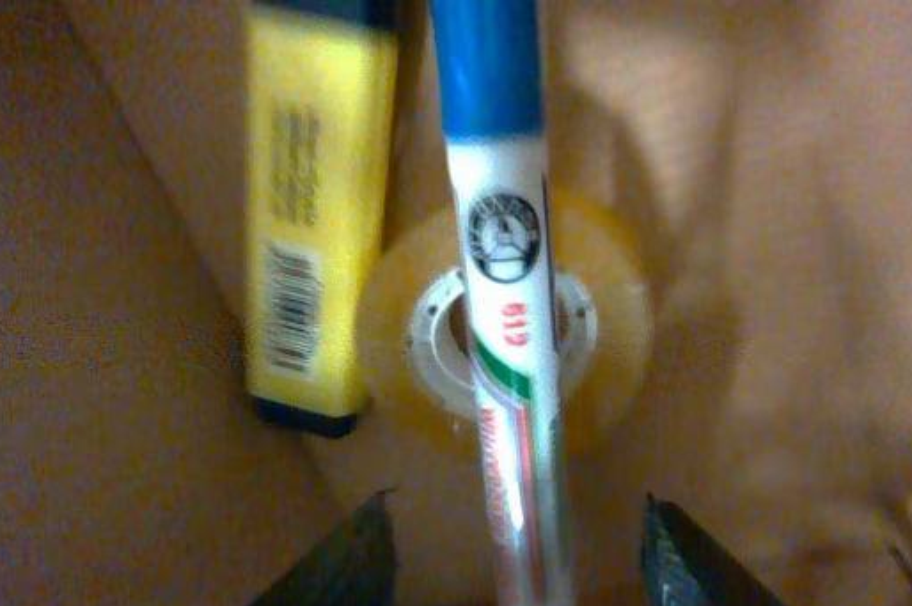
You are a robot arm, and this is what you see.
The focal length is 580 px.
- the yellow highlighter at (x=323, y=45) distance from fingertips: 3.4 inches
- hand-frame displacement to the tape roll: left 0.8 inches, up 1.1 inches, forward 1.1 inches
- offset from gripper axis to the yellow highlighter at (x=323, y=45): left 1.3 inches, up 2.9 inches
